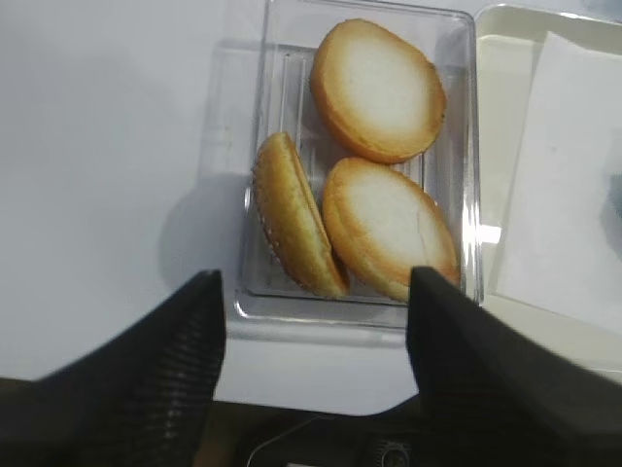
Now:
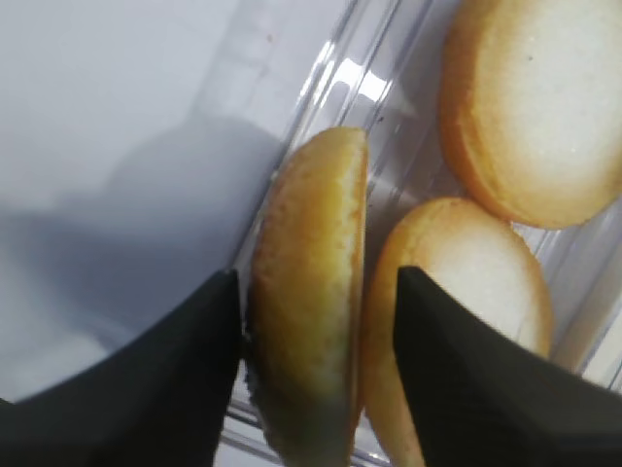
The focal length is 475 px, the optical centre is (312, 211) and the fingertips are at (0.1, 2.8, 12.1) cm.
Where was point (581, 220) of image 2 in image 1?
[423, 149]
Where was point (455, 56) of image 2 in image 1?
[315, 90]
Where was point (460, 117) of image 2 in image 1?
[329, 115]
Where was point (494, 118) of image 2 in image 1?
[346, 110]
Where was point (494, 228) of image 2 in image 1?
[378, 167]
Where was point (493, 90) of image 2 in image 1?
[339, 98]
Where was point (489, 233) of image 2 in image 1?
[375, 168]
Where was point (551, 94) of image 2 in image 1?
[371, 93]
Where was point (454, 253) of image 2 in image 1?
[359, 180]
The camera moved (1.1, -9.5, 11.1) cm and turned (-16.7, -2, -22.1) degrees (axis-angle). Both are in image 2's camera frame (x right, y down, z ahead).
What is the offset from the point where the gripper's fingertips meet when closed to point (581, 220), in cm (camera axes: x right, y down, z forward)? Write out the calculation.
In image 1: (423, 149)
Lens distortion: small
With the camera's turn undone = (423, 149) rotated by (16.7, 2, 22.1) degrees = (493, 56)
Shift in y = 56 − 220 = -164 px
Pixels from centre = 56 − 211 = -155 px
Depth = (focal length × move down − pixels from centre × move ahead) / shift = (475 × (-9.5) − (-155) × 11.1) / (-164) = (-4512.5 − (-1720.5)) / (-164) = -2792 / (-164) = 17.0 cm
Right of the camera = (x − centre x) × depth / focal length = (581 − 312) × 17.0 / 475 = 9.6 cm
Down from the camera = (y − centre y) × depth / focal length = (220 − 211) × 17.0 / 475 = 0.3 cm
From the fingertips = (right, down, depth) − fingertips = (9.6, 0.3, 17.0) − (0.1, 2.8, 12.1) = (9.5, -2.5, 4.9) cm
Between the fingers? no
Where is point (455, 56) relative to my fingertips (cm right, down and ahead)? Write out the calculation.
In image 1: (315, 90)
Lens distortion: small
With the camera's turn undone = (315, 90) rotated by (16.7, 2, 22.1) degrees = (413, -56)
Shift in y = -56 − 56 = -112 px
Pixels from centre = -56 − 211 = -267 px
Depth = (focal length × move down − pixels from centre × move ahead) / shift = (475 × (-9.5) − (-267) × 11.1) / (-112) = (-4512.5 − (-2963.7)) / (-112) = -1548.8 / (-112) = 13.8 cm
Right of the camera = (x − centre x) × depth / focal length = (455 − 312) × 13.8 / 475 = 4.2 cm
Down from the camera = (y − centre y) × depth / focal length = (56 − 211) × 13.8 / 475 = -4.5 cm
From the fingertips = (right, down, depth) − fingertips = (4.2, -4.5, 13.8) − (0.1, 2.8, 12.1) = (4.1, -7.3, 1.7) cm
Between the fingers? no
